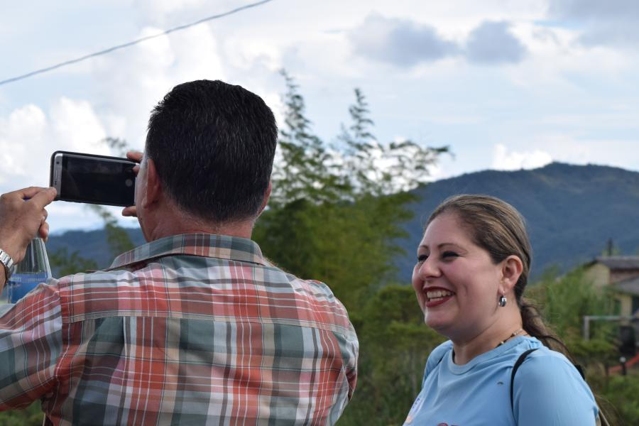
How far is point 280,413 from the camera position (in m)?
1.46

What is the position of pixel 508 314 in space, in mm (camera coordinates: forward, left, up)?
(2125, -471, -253)

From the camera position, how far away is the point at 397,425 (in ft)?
22.4

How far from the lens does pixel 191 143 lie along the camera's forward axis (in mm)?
1450

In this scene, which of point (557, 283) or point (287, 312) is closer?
point (287, 312)

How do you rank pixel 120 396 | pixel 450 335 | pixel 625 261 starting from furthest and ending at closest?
pixel 625 261 → pixel 450 335 → pixel 120 396

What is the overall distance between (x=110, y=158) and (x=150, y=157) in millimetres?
354

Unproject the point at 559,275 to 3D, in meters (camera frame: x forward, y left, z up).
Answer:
(13.30, -3.75, -0.98)

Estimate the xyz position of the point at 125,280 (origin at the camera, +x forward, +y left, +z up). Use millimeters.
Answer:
(1397, 319, -111)

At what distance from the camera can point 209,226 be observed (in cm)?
149

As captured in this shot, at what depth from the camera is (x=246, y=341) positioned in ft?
4.74

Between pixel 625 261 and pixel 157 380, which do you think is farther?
pixel 625 261

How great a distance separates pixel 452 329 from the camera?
210 cm

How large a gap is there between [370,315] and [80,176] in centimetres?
578

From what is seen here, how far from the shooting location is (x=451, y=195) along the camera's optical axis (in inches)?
94.6

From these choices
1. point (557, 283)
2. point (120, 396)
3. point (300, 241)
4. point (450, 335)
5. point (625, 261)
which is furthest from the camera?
point (625, 261)

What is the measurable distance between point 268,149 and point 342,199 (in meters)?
6.91

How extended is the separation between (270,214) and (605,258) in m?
14.1

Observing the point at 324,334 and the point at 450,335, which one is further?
the point at 450,335

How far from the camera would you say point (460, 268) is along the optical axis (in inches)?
82.7

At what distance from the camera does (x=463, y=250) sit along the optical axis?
2.12 meters

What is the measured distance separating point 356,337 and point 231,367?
12.6 inches

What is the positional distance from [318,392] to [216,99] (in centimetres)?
56
